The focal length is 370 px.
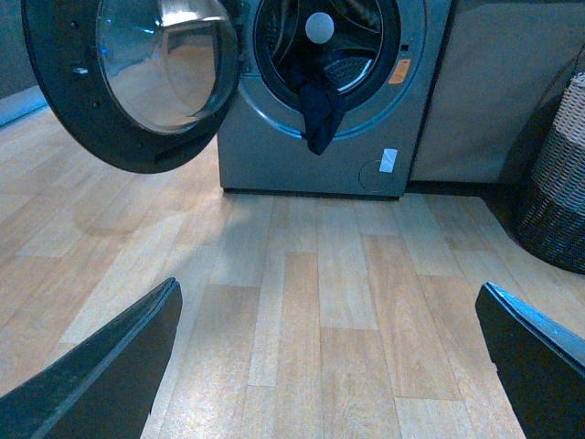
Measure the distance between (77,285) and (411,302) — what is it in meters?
0.802

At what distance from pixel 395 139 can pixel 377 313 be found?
534mm

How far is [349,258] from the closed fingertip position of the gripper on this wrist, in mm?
912

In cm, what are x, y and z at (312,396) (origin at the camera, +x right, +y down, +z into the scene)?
(3.6, 31.3, 66.3)

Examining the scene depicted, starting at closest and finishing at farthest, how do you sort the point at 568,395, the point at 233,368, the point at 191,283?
the point at 568,395 < the point at 233,368 < the point at 191,283

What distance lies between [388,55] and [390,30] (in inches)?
2.33

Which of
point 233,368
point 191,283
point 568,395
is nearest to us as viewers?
point 568,395

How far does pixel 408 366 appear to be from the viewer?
73.0 cm

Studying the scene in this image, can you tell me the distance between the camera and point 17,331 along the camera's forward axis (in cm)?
74.3

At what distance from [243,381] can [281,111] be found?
73.7 cm

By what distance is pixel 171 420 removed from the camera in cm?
61.0

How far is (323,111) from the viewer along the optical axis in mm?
1039

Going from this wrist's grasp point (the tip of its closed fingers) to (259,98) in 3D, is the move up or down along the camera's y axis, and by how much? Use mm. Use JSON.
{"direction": "up", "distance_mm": 380}

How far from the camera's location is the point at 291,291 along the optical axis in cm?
89.0

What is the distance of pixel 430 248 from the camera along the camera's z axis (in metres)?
1.049

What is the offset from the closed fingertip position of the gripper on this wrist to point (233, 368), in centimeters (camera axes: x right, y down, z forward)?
(-12.4, 25.8, 60.1)

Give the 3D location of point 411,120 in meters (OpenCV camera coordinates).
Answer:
(0.348, -0.304, 1.058)

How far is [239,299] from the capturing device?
2.815 feet

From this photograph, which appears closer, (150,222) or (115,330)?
(115,330)

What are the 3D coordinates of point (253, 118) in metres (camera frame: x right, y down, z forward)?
(-0.114, -0.313, 1.075)

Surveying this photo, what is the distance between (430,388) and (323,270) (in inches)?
14.81

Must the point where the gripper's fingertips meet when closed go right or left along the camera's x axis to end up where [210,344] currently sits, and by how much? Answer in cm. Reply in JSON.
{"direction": "left", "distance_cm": 17.7}

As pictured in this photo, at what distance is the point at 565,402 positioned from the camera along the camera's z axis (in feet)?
0.240

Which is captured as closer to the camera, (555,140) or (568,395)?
(568,395)

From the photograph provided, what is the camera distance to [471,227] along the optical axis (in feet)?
3.750

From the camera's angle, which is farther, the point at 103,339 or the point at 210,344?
the point at 210,344

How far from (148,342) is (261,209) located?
42.86 inches
